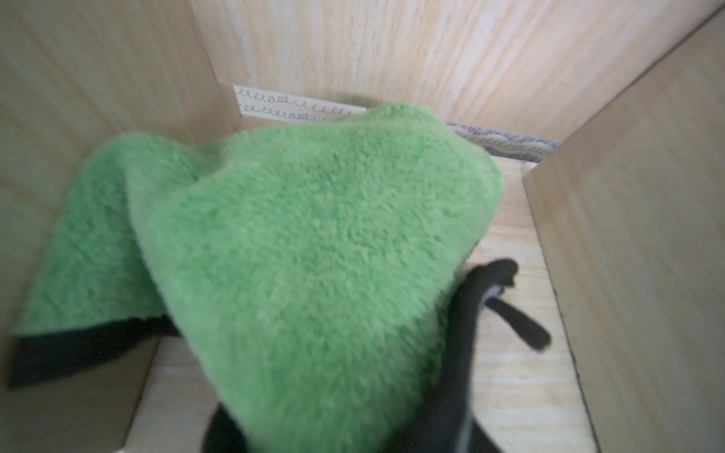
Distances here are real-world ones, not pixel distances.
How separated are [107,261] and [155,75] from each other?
0.06 metres

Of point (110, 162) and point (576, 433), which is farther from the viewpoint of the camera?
point (576, 433)

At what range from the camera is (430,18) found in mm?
94

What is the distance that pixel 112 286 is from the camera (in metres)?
0.07

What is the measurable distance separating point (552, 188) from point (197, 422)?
19.9cm

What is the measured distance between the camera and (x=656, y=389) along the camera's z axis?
8.9 cm

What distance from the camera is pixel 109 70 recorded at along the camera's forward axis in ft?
0.22

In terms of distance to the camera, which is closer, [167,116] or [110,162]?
[110,162]

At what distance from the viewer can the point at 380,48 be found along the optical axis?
0.343ft

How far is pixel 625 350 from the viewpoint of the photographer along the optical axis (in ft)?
0.33

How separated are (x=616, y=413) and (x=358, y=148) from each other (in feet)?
0.46

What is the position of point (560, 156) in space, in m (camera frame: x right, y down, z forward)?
(0.114, -0.034, 0.143)

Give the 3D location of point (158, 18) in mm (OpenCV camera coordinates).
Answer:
(-63, -60, 80)

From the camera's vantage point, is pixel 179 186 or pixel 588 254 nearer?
pixel 179 186

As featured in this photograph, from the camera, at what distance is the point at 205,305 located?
0.07 m

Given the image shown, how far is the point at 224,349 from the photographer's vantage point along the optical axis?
0.07 metres

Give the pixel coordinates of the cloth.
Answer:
(314,255)

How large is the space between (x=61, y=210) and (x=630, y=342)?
0.19 meters
